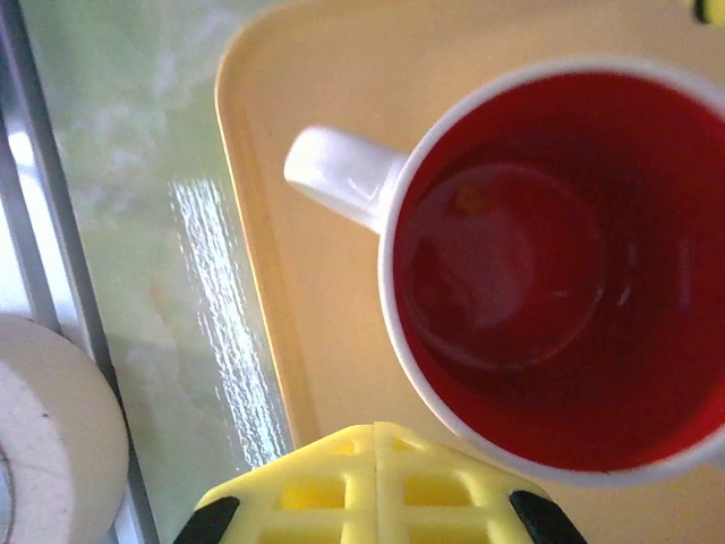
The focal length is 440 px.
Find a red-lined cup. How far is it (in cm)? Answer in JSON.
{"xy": [549, 226], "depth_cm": 15.7}
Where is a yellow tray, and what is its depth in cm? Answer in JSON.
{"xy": [374, 68], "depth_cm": 16.3}
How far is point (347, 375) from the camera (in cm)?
16.8
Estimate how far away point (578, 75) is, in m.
0.085
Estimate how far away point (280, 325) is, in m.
0.165
